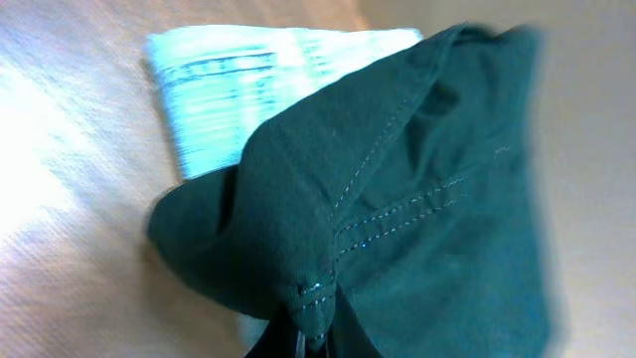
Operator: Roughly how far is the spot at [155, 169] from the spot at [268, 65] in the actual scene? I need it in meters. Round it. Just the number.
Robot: 0.08
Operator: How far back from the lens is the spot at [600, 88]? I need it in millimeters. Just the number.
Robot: 225
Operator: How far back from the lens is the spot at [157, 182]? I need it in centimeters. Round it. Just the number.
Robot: 17
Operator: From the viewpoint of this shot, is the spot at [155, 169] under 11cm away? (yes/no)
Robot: no
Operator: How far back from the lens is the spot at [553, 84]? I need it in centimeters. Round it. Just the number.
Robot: 24
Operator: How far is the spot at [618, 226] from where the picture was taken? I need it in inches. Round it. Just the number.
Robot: 11
